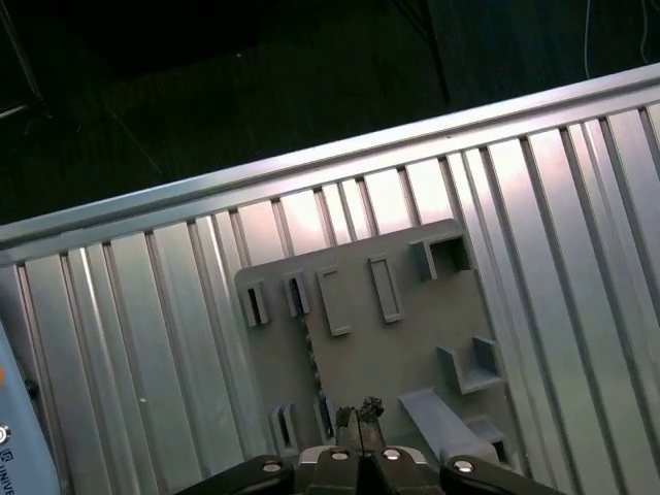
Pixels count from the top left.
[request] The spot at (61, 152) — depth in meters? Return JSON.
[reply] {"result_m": 1.185}
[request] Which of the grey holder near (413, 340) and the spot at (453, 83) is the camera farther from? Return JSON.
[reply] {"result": "spot at (453, 83)"}
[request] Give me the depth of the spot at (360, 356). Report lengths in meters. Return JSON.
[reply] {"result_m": 0.359}
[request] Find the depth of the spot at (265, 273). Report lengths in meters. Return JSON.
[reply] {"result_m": 0.362}
